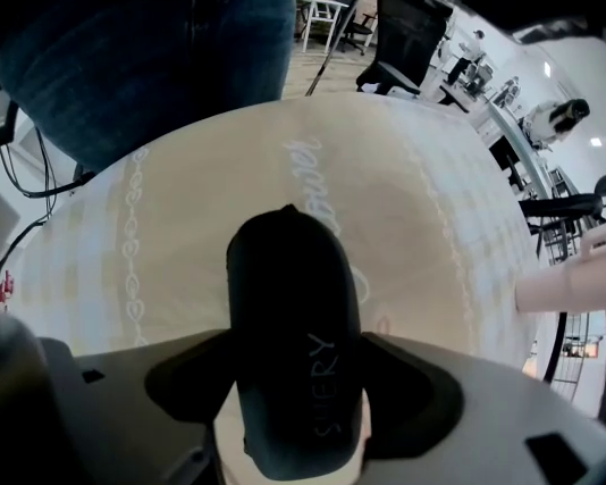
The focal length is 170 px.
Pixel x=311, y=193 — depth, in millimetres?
150 millimetres
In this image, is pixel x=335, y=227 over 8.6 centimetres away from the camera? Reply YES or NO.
YES
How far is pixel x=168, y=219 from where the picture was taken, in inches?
4.9 inches
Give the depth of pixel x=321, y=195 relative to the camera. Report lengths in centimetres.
15.1 centimetres
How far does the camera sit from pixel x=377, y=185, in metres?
0.166 metres
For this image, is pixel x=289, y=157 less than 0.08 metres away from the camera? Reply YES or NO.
NO
